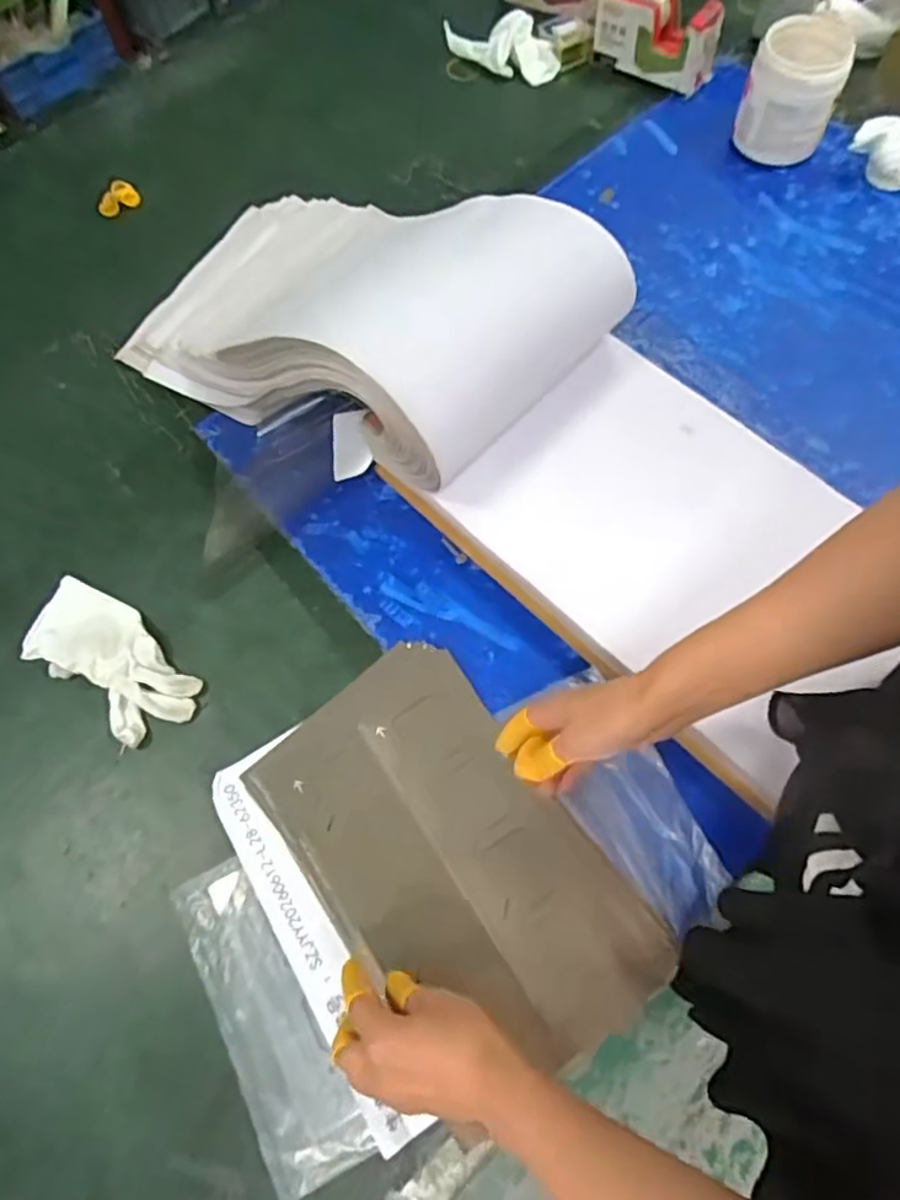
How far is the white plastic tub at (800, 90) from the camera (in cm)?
77.1
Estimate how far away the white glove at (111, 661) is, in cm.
62.1
